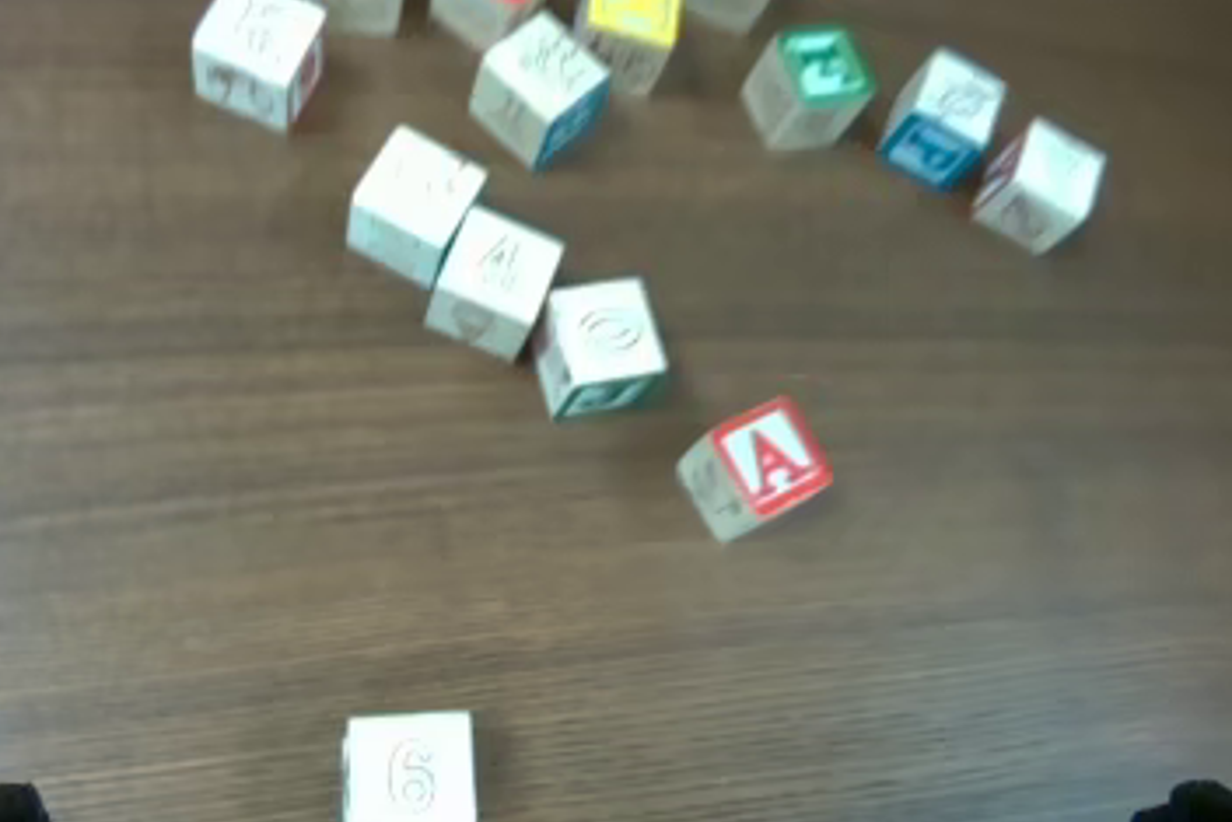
The cube at 418,187 width? Report lengths in centimetres. -> 3.1 centimeters
Distance of the cube at 418,187 from the lens? Report lengths in centimetres. -> 33.2 centimeters
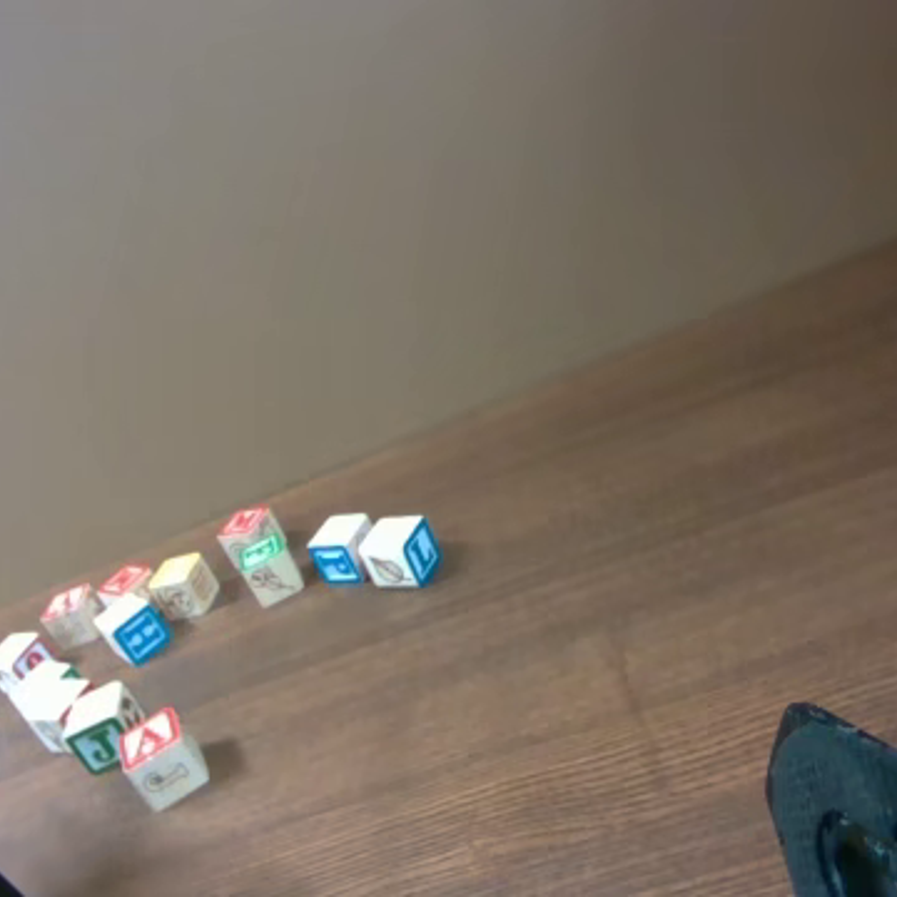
Distance of the cube at 402,556 from the lens? Report lengths in centimetres. -> 44.1 centimeters
